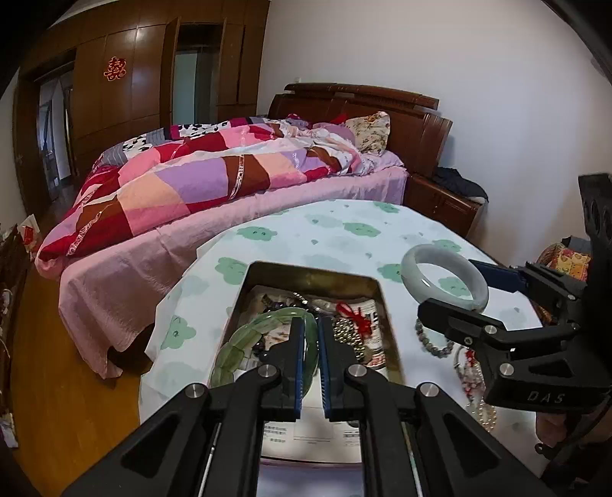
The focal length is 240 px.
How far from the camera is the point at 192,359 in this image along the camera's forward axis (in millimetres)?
192

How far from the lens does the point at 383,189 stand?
1.282 metres

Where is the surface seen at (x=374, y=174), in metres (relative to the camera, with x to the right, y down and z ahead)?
(0.388, -0.523, 1.277)

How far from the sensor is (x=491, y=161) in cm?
117.6

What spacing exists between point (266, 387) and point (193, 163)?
2.841 feet

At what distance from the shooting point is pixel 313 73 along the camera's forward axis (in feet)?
6.421

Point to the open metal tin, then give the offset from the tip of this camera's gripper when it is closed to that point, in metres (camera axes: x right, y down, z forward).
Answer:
[314, 272], offset (0.007, -0.025, 0.131)

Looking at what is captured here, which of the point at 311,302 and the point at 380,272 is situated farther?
the point at 380,272

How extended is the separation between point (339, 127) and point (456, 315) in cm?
164.8

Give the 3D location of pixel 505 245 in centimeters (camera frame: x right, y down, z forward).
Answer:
(148.2, -13.8, 130.9)

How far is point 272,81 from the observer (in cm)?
243.1

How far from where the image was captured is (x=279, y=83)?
7.768 feet

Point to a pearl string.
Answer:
(477, 382)

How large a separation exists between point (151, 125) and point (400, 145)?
2.761 m

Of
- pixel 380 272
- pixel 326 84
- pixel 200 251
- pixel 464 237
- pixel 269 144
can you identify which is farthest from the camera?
pixel 326 84

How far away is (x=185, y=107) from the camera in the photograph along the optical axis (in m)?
2.681

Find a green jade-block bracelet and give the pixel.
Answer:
(244, 344)

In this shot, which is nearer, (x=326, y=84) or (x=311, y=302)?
(x=311, y=302)

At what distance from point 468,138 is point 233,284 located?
1829mm

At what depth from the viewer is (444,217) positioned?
130.6 cm
